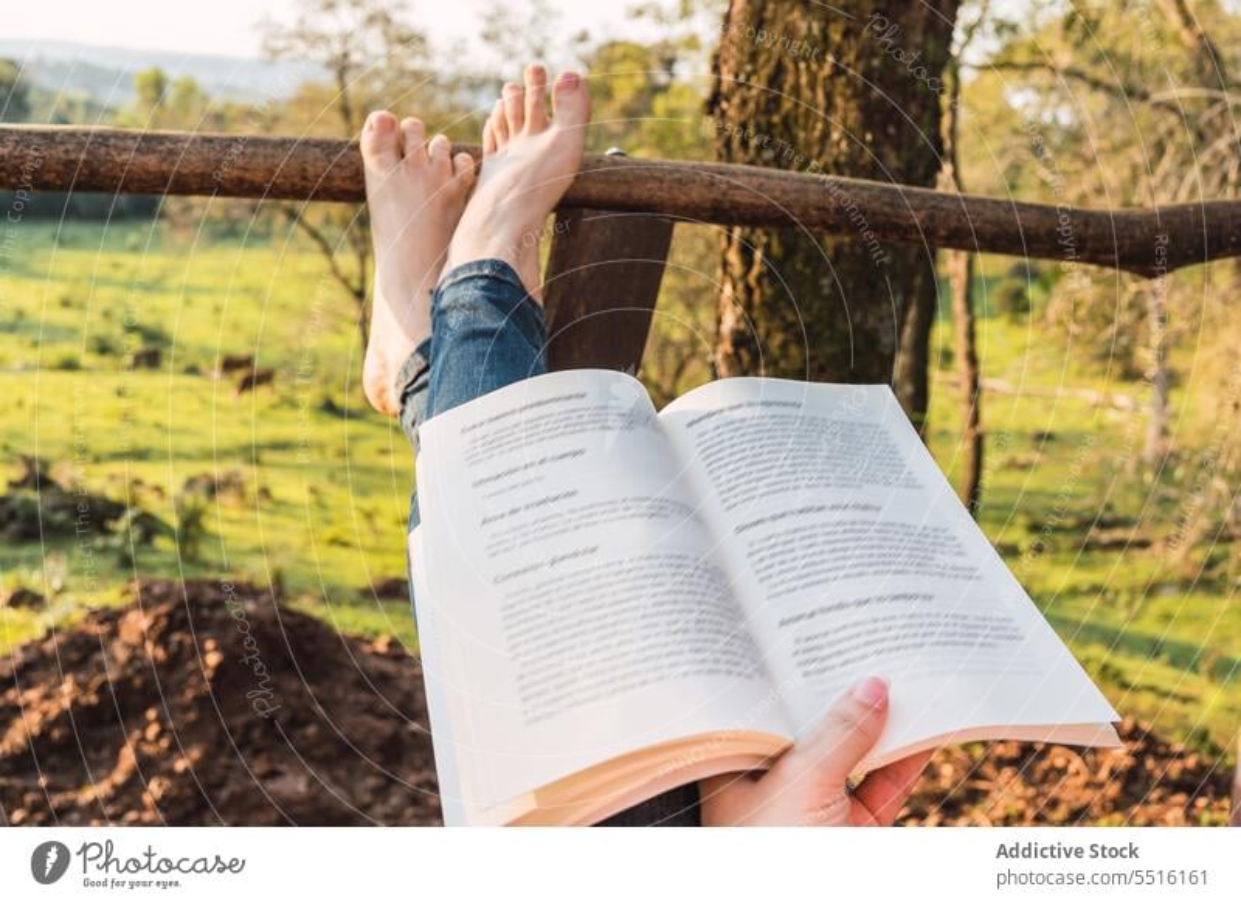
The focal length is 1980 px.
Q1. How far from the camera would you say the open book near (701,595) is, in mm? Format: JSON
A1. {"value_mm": 812}

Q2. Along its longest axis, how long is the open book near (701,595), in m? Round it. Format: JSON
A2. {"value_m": 0.26}

